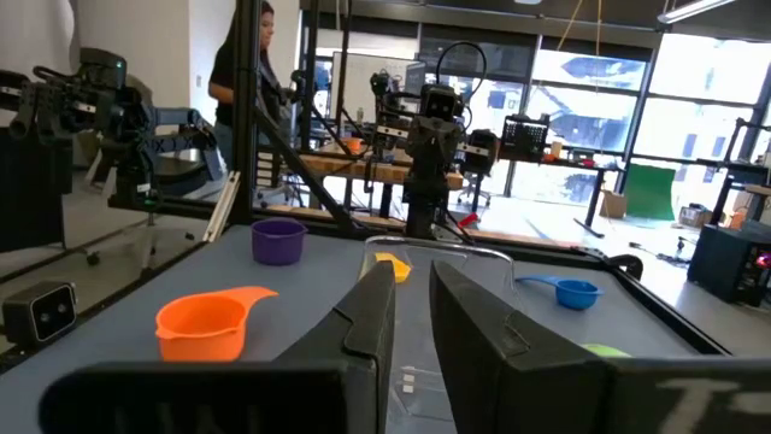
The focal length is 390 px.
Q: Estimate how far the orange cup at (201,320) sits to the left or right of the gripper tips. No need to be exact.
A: 186 mm left
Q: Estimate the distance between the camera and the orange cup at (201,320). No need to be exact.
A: about 377 mm
